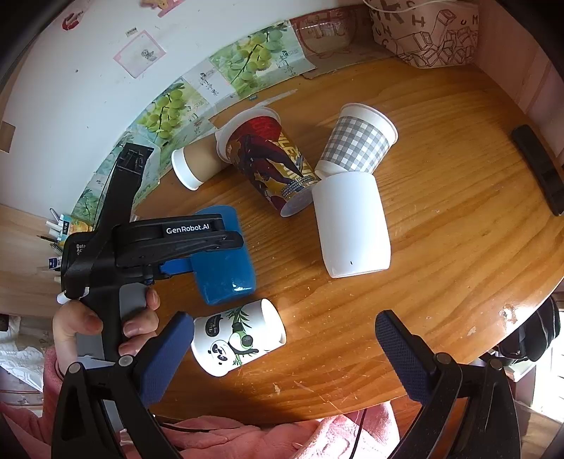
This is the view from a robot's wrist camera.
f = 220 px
Operator: Tell me the distance from the viewpoint to the white cup at (x=350, y=226).
[A] 7 inches
[B] 10 inches
Robot: A
Operator: Tell me: the point at (x=343, y=319) or the checked cup at (x=356, y=144), which is nearer the camera?
[A] the point at (x=343, y=319)
[B] the checked cup at (x=356, y=144)
Robot: B
Operator: distance from the checked cup at (x=356, y=144) to the white cup at (x=350, y=226)?
[A] 3 inches
[B] 5 inches
[C] 2 inches
Robot: A
Operator: What distance separates the robot-print cup at (x=271, y=165) from the camera?
[A] 4 inches
[B] 8 inches
Robot: B
Operator: Need depth of the panda cup at (x=239, y=339) from the camera.
[A] 12 inches
[B] 20 inches
[C] 7 inches
[D] 5 inches
Robot: C
Operator: What's the z-distance of the point at (x=310, y=390) from the camera?
[A] 8 inches
[B] 5 inches
Robot: A
Operator: Estimate the distance that separates the robot-print cup at (x=271, y=165) and the panda cup at (x=239, y=339).
[A] 23 inches
[B] 7 inches
[C] 43 inches
[D] 12 inches
Robot: B
